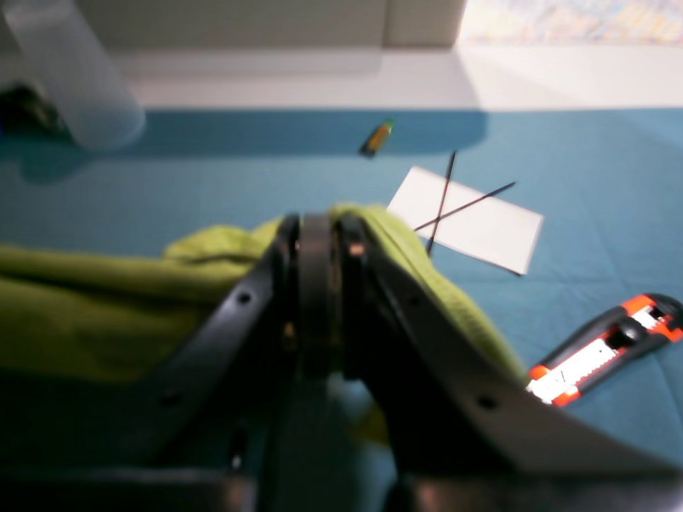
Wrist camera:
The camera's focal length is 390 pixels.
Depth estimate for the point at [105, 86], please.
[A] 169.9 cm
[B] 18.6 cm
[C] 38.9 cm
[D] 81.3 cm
[C] 38.9 cm
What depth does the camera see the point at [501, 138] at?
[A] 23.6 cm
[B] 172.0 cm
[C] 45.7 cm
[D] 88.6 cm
[C] 45.7 cm
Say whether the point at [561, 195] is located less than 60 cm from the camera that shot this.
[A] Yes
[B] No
[A] Yes
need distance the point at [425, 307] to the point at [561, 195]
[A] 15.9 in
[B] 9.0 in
[A] 15.9 in
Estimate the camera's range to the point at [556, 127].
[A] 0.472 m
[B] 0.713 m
[A] 0.472 m
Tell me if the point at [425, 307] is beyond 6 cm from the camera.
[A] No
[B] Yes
[B] Yes
